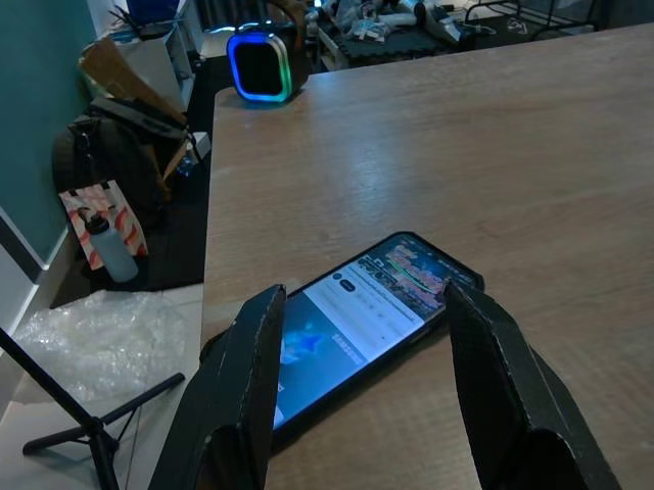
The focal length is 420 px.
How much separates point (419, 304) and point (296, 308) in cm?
6.8

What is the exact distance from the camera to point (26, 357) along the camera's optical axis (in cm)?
69.5

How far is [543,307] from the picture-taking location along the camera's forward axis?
0.234m

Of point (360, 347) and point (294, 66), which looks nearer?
point (360, 347)

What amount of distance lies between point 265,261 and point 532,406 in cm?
23.0

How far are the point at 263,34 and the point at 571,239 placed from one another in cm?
39.6

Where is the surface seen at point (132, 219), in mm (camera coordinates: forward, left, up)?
(1308, 636, 80)

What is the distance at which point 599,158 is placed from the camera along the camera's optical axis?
355mm

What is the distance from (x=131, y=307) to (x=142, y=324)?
0.262 feet

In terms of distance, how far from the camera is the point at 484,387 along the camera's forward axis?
0.268ft

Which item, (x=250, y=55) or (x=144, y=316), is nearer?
(x=250, y=55)

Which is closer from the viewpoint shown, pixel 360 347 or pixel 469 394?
pixel 469 394

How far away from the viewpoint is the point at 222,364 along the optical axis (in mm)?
77

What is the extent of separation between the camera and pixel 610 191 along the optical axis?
318 millimetres

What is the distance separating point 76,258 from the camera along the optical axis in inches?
53.47

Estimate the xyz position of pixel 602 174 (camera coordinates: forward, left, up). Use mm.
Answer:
(336, -210, 57)

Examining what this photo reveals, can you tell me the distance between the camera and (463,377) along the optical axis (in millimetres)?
94

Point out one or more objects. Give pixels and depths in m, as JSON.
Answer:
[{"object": "black phone", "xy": [357, 316], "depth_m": 0.229}]
